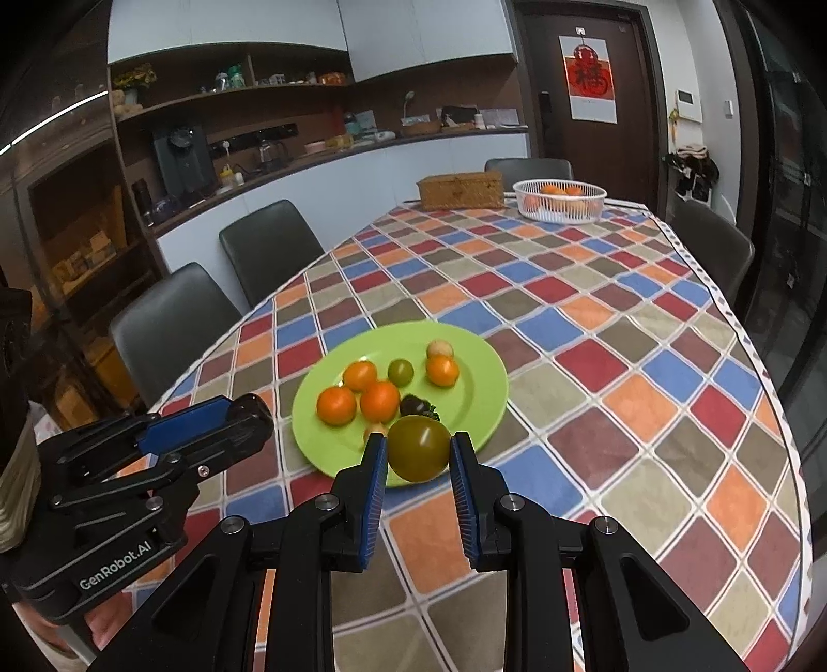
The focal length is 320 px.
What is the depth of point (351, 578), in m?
0.191
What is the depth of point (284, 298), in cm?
59.8
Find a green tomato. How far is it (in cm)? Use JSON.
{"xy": [400, 369], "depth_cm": 32.8}
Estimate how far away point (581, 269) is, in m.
0.485
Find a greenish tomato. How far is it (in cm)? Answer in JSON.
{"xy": [417, 439], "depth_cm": 12.0}
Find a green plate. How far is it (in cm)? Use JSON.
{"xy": [472, 407], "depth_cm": 28.8}
